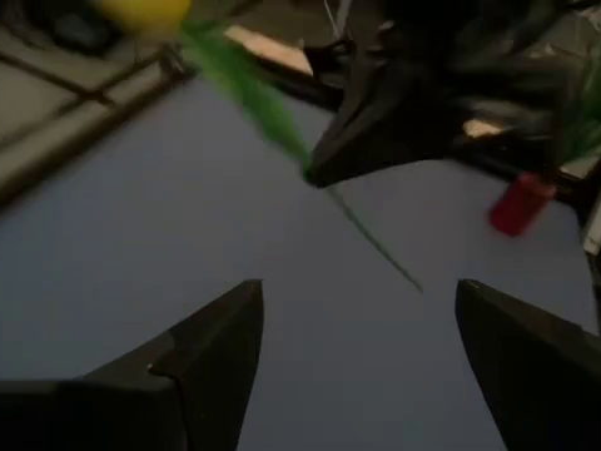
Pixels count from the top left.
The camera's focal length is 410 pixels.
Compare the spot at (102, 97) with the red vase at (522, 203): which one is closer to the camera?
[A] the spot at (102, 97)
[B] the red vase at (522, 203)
[B] the red vase at (522, 203)
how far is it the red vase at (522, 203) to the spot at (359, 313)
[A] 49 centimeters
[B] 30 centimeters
[B] 30 centimeters
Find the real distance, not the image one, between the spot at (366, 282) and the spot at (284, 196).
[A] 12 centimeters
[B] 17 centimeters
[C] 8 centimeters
[B] 17 centimeters
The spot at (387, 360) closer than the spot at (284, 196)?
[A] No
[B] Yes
[B] Yes
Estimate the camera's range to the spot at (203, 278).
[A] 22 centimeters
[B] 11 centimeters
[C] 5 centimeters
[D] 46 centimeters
[D] 46 centimeters
